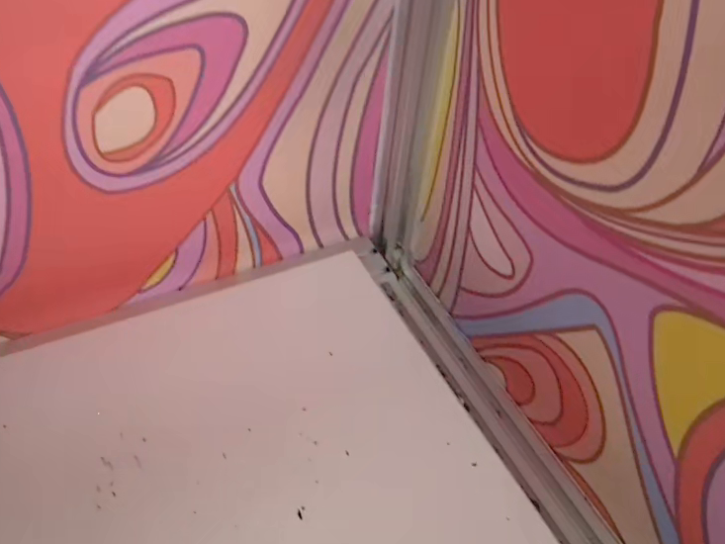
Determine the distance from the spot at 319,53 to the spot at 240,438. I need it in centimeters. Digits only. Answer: 32.8
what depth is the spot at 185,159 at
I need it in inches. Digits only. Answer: 24.6
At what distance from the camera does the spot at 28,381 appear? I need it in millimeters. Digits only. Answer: 575
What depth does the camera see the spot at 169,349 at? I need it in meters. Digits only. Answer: 0.619
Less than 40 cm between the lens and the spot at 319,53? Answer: no
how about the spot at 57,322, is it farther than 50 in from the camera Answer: no
